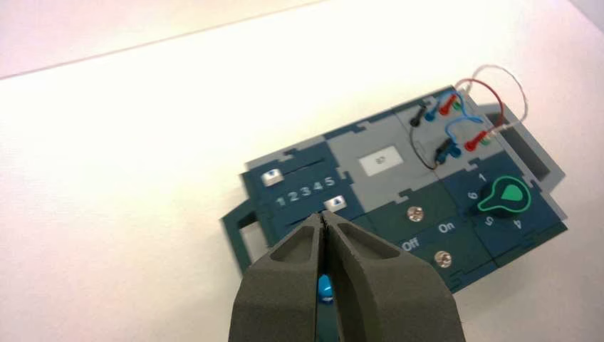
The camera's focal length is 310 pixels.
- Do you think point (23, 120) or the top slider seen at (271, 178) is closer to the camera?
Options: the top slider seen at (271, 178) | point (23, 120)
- the top slider seen at (271, 178)
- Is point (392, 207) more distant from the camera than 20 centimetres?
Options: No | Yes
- Yes
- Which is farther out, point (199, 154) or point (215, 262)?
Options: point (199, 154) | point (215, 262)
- point (199, 154)
